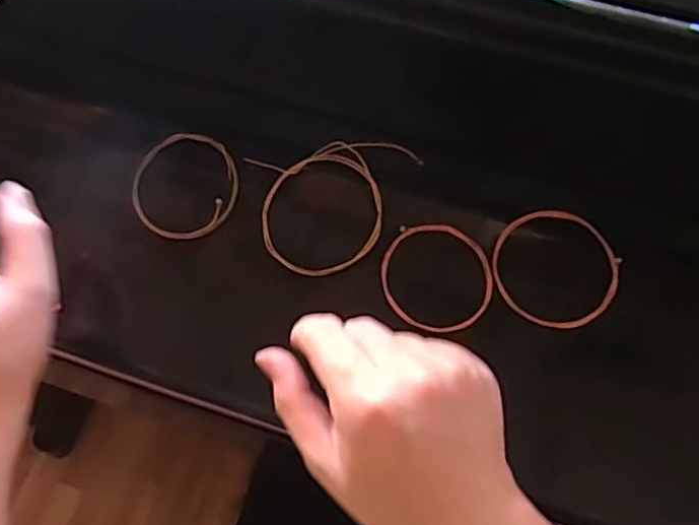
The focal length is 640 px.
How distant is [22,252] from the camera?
30.5cm

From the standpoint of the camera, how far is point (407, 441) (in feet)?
0.861

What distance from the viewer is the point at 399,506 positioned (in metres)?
0.270

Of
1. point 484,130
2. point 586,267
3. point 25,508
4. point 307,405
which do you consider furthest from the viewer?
point 25,508

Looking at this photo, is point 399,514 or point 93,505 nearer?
point 399,514

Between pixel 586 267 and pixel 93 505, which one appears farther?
pixel 93 505

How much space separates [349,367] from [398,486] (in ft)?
0.168

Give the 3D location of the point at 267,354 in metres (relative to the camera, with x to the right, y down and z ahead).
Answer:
(-0.040, 0.044, 0.311)

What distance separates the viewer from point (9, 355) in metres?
0.293

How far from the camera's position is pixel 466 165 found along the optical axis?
0.517 meters

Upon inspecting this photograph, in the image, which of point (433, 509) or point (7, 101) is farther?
point (7, 101)

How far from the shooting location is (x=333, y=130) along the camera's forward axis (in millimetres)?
532

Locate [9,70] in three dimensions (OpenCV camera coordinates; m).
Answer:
(-0.259, -0.146, 0.469)

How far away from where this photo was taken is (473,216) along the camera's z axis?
1.737 feet

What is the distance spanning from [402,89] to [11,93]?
305 mm

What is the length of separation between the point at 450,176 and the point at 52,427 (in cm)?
79.8

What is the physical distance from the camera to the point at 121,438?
1.029m

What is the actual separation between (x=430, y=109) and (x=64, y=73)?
11.49 inches

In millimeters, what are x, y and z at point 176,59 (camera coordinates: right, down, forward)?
(-142, -167, 512)

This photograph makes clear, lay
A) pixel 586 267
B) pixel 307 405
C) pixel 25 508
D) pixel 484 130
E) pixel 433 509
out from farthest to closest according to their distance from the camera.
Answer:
1. pixel 25 508
2. pixel 484 130
3. pixel 586 267
4. pixel 307 405
5. pixel 433 509

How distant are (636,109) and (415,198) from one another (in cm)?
18.4

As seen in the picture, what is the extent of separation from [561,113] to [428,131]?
0.105m

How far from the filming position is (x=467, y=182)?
1.715ft
